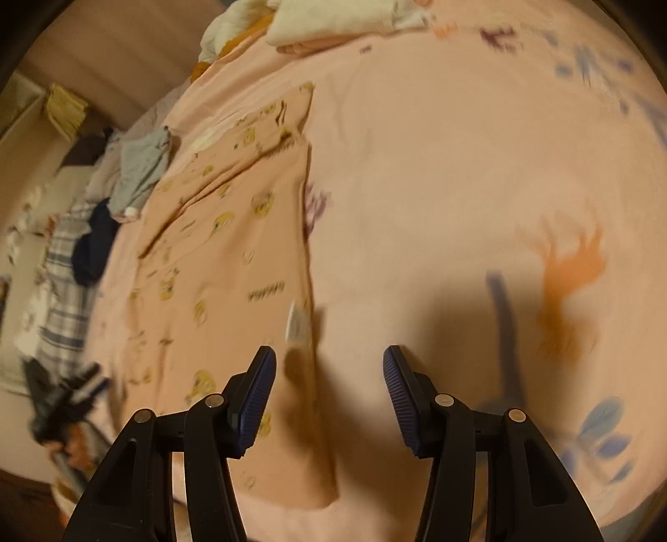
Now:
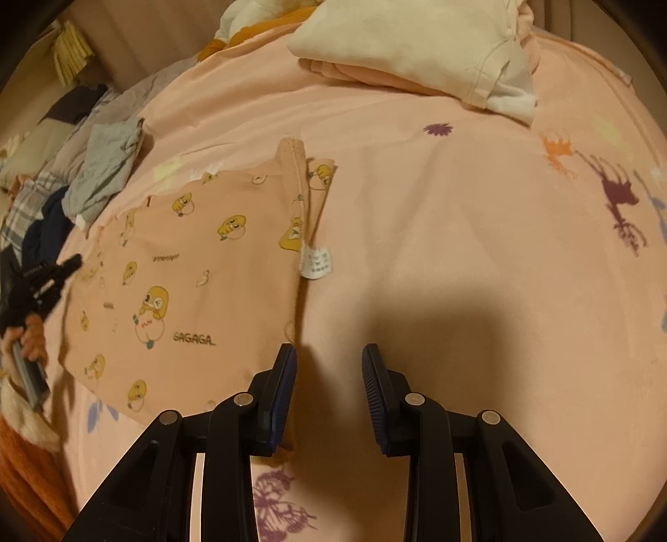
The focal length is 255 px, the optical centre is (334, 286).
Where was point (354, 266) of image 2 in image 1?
[325, 111]
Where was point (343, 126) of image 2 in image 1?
[313, 70]
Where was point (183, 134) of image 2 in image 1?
[205, 124]
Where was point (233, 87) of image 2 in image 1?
[235, 80]
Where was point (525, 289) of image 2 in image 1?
[426, 82]
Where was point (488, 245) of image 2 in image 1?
[399, 77]
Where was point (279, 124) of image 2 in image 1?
[275, 86]
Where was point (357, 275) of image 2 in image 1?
[327, 112]
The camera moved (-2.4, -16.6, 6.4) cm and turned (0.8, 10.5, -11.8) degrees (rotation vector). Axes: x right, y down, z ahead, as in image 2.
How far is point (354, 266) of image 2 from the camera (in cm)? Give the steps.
In image 1: (325, 111)
Lens distortion: too large to triangulate
Estimated depth ≈ 15.3 cm
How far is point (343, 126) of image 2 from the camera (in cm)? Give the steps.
In image 1: (313, 70)
Lens distortion: too large to triangulate
Estimated depth ≈ 21.5 cm
